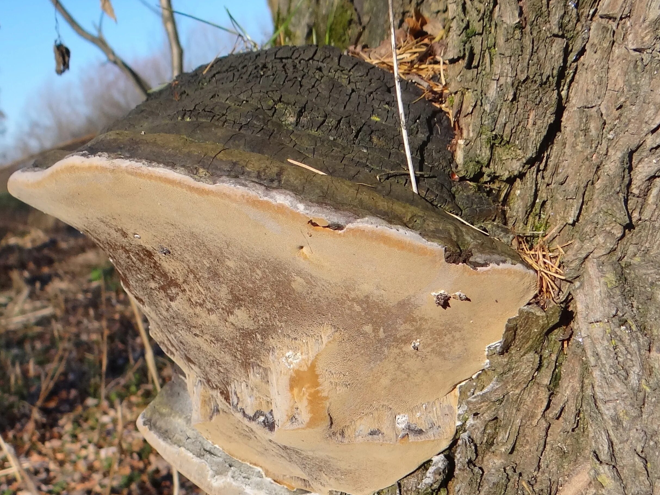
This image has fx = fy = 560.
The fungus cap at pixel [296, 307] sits 23.4 centimeters from the camera.
